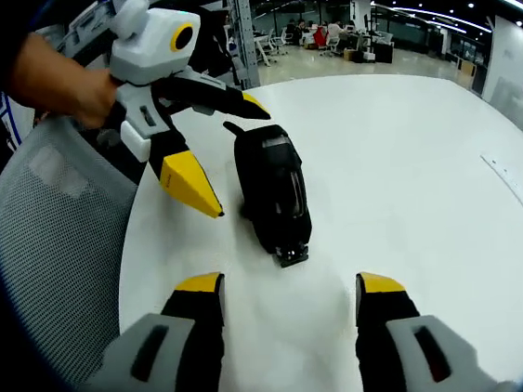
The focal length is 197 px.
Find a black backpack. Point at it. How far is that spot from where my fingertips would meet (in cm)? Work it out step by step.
Where the fingertips would meet: pixel (297, 272), depth ~ 12.5 cm
Black backpack: pixel (275, 187), depth ~ 13.2 cm
Forward = object depth - fingertip depth = 13.2 - 12.5 = 0.7 cm
Right of the fingertips ~ -1.5 cm
Down from the fingertips ~ -5.8 cm
Total distance = sqrt(forward**2 + right**2 + down**2) = sqrt(0.7**2 + (-1.5)**2 + (-5.8)**2) = 6.0 cm
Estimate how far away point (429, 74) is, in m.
3.153
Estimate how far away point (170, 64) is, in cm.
12.6
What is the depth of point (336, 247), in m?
0.165
